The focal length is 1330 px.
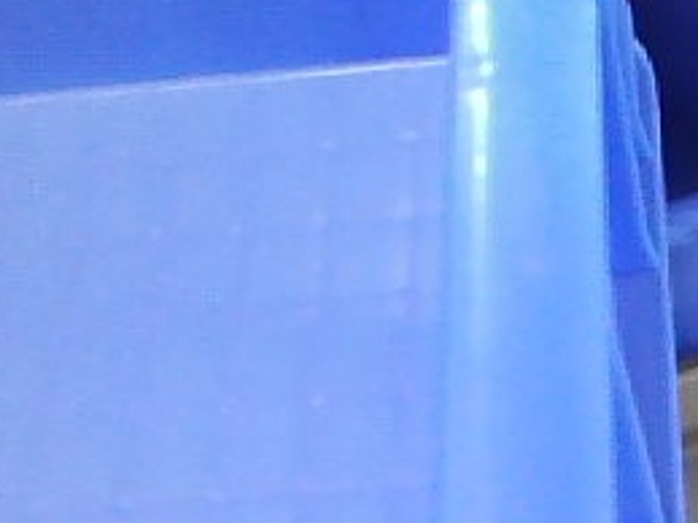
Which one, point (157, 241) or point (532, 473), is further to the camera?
point (157, 241)

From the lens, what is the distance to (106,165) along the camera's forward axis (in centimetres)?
32.2

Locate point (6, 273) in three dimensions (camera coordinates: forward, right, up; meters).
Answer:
(0.324, -0.079, -0.003)

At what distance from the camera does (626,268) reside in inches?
11.79

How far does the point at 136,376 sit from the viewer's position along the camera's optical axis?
11.96 inches

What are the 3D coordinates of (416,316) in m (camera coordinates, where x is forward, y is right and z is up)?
(0.315, 0.016, -0.013)

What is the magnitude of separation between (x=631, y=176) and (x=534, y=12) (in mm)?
175

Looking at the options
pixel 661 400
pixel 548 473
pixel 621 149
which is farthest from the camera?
pixel 661 400

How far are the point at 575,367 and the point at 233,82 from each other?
0.224 meters

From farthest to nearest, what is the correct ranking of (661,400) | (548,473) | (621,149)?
(661,400) → (621,149) → (548,473)

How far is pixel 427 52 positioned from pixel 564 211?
0.208 metres

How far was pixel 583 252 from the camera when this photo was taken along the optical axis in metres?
0.108

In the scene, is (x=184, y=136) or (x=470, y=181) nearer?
(x=470, y=181)

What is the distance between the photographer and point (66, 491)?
29.7 cm

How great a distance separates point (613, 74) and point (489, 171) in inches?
2.97

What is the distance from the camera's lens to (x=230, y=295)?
0.310m

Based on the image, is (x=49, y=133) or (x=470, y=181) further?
(x=49, y=133)

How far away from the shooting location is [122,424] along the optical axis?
0.299 meters

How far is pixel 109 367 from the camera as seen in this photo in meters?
0.305

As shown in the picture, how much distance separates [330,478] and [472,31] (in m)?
0.177

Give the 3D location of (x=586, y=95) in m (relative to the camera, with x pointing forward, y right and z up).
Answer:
(0.121, 0.022, 0.015)

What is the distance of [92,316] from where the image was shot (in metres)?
0.311

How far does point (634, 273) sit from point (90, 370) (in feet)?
0.408
